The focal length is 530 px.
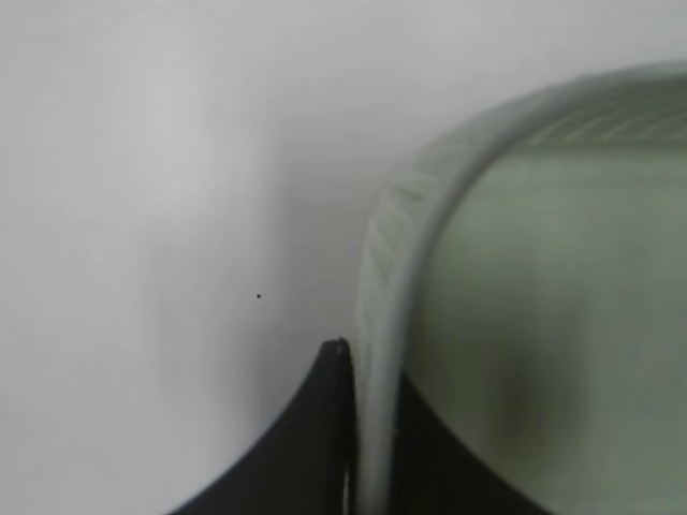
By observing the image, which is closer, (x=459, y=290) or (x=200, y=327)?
(x=459, y=290)

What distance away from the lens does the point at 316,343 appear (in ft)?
0.745

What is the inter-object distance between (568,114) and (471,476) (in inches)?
6.60

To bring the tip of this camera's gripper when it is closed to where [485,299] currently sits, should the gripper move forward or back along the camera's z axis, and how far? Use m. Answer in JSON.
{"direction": "forward", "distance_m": 0.068}

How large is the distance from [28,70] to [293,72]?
0.096m

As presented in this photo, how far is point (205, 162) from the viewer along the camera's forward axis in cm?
20.5

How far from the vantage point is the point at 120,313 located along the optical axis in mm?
216

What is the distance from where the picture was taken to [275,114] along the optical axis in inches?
8.03

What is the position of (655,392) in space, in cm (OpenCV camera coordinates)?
(11.5, 5.6, 19.8)

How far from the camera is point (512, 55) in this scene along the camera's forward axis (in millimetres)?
207

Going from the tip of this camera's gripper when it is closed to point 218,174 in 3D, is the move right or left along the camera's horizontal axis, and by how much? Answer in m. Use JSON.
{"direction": "left", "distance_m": 0.052}

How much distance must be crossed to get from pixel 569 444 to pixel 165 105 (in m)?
0.196

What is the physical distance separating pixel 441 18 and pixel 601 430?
0.543 feet

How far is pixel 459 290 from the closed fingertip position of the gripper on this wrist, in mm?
79

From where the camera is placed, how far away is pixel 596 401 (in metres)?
0.195

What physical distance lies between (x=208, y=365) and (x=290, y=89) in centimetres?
11.9

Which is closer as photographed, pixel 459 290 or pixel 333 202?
pixel 459 290

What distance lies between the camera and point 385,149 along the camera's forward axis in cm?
21.0

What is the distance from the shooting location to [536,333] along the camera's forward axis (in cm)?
19.0

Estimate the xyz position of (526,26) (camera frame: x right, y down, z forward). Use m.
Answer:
(0.069, -0.084, 0.205)

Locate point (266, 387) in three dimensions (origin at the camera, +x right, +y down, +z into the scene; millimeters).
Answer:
(-35, 63, 230)

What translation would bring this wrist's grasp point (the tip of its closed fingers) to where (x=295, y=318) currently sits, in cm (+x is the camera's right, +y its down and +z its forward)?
(-2.4, 0.0, 10.3)

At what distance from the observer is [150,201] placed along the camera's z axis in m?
0.207
